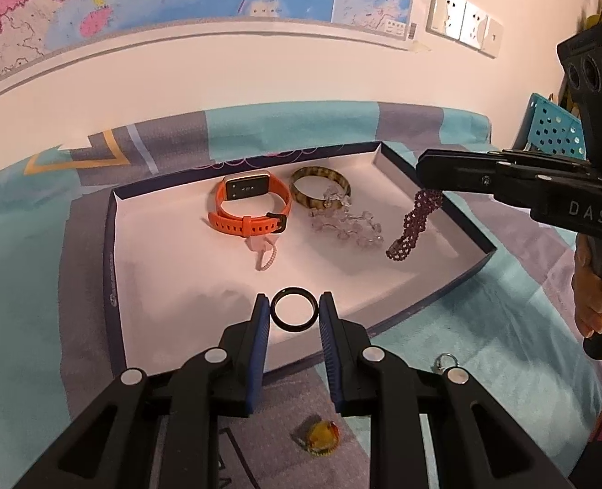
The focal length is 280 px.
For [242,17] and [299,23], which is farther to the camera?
[299,23]

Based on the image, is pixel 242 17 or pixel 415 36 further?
pixel 415 36

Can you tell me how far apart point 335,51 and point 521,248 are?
1.129ft

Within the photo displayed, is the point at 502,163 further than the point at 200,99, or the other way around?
the point at 200,99

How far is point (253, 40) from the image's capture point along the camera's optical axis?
257mm

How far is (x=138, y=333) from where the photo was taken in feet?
0.515

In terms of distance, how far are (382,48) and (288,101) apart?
16.7 cm

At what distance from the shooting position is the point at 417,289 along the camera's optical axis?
0.694 feet

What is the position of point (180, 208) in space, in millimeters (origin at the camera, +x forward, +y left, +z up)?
(237, 109, 32)

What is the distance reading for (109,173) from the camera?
0.883ft

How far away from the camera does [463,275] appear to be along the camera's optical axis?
188 mm

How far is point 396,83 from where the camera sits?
37.9 centimetres

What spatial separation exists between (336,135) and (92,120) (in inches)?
12.70

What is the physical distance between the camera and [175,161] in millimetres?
302

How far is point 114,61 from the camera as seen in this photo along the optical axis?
201 millimetres

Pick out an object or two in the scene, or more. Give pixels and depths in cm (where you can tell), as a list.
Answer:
- black ring (293,315)
- purple beaded bracelet (414,225)
- tray (113,265): 16.6 cm

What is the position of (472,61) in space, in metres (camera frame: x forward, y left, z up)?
(0.395, -0.348, 0.359)

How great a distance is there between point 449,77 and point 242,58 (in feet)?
1.281
